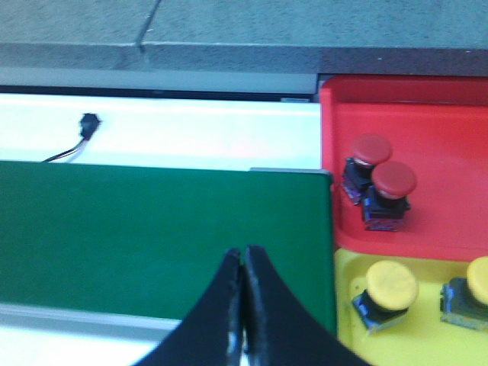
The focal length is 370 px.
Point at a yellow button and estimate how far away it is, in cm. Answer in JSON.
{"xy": [392, 282], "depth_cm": 28.2}
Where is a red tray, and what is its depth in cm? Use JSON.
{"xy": [432, 118], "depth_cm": 47.8}
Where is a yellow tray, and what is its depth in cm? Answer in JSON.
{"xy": [422, 339], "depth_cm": 32.6}
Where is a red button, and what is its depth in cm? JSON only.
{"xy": [371, 148], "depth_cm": 36.1}
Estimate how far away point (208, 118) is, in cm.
51.4
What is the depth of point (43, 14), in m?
0.521
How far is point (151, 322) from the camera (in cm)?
28.9
